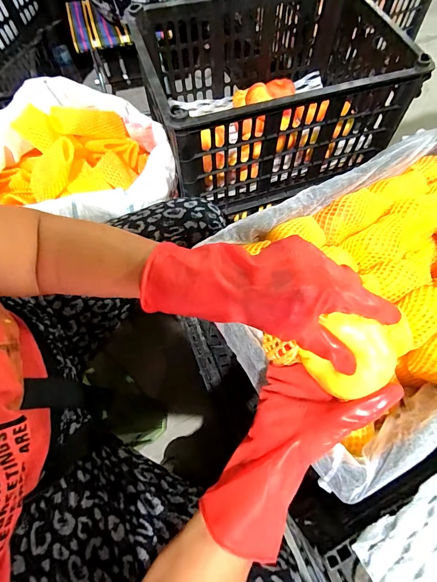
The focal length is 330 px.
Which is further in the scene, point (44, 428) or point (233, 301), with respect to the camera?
point (44, 428)

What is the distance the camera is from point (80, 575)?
34.8cm

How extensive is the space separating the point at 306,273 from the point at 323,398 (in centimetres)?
13.5

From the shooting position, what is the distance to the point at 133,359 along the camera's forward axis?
2.998 feet

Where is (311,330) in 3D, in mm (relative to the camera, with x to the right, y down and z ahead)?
(74, 29, 258)

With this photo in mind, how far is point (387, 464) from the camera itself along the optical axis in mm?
347

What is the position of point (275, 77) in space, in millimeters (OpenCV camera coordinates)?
(157, -594, 837)

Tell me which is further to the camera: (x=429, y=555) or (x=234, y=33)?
(x=234, y=33)

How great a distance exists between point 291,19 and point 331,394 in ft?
2.89

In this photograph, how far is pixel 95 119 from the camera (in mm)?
658

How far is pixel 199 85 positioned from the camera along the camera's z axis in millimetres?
790

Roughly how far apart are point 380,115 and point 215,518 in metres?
0.72

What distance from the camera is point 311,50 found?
2.687ft

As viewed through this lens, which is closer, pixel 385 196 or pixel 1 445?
pixel 1 445

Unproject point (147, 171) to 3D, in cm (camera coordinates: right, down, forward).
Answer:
(-13.6, -23.1, 61.6)

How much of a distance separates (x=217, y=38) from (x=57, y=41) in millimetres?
834

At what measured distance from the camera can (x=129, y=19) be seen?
59.7 cm

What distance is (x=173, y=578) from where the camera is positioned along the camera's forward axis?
0.30m

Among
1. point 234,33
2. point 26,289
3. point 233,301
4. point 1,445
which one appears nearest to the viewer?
point 233,301

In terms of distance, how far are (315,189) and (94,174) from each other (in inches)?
16.75

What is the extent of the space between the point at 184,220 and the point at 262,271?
266 mm

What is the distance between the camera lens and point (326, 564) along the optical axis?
1.247 feet

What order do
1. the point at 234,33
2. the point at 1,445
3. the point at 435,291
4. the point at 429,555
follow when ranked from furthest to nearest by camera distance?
the point at 234,33
the point at 435,291
the point at 429,555
the point at 1,445
